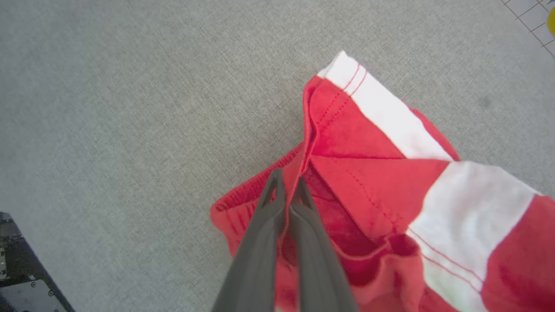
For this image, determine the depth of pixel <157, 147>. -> 14.4 cm
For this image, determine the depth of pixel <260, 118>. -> 14.9 cm
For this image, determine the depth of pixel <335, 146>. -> 11.8 cm
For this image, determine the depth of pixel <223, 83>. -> 15.1 cm
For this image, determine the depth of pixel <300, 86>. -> 15.4 cm
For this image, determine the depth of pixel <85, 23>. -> 15.5 cm
